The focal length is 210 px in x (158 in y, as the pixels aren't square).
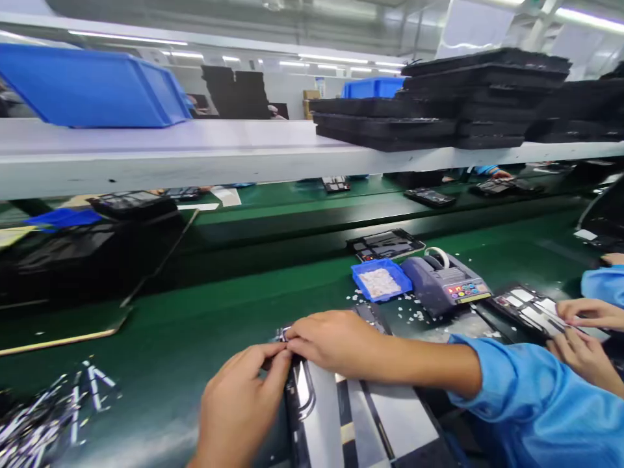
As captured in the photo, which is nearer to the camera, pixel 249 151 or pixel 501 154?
pixel 249 151

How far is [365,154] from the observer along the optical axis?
0.32 meters

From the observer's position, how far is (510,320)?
424 mm

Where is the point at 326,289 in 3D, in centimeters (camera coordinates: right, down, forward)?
(4.4, 20.0, 56.8)

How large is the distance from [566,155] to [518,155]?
196mm

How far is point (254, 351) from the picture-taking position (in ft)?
0.84

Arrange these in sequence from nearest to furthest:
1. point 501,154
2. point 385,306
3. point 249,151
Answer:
point 249,151, point 501,154, point 385,306

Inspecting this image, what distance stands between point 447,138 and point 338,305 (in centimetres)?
53.3

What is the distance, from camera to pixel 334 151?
31.0cm

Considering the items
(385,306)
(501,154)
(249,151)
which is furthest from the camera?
(385,306)

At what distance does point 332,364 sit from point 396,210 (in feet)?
2.90

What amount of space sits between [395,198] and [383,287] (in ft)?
2.32

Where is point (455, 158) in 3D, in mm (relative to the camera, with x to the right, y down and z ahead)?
(272, -192, 347)

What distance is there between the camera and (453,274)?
1.425ft

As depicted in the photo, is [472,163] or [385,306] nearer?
[472,163]

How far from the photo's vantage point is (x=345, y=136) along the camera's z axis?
1.187ft

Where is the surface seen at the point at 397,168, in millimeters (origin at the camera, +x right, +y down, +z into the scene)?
(156, -159, 354)

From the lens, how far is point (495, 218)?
86.9cm

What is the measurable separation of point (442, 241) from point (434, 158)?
0.52m

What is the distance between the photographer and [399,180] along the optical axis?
4.248 ft

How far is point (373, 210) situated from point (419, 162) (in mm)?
608

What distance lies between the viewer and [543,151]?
0.37m
